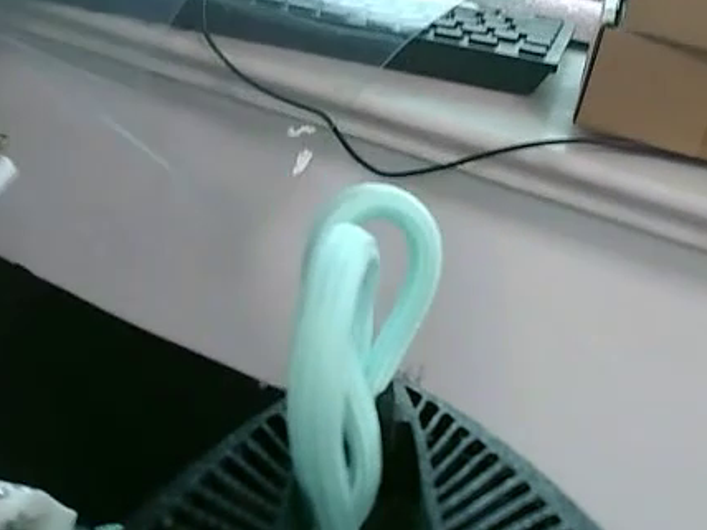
Query: Work out whether the keyboard seen at x=493, y=38 or pixel x=450, y=458 is the more distant one.
Result: The keyboard seen at x=493, y=38
Query: Which is at a greater distance from the camera, pixel x=23, y=96 or pixel x=420, y=405?
Result: Pixel x=23, y=96
Query: Camera-to-pixel x=610, y=314 range?
Result: 42.8 cm
Query: How far is the keyboard seen at x=493, y=38 to pixel x=450, y=458?
Result: 37.5 cm
Query: Say how much deeper pixel x=213, y=48 sits than pixel x=227, y=479.
Result: 35.8 cm
Query: What depth would a depth sensor at the camera report for pixel x=246, y=362?
Result: 64.0 cm
Query: Estimate, in the real 3D scene, the distance from pixel x=246, y=362 to pixel x=420, y=405.
Result: 52.9 cm
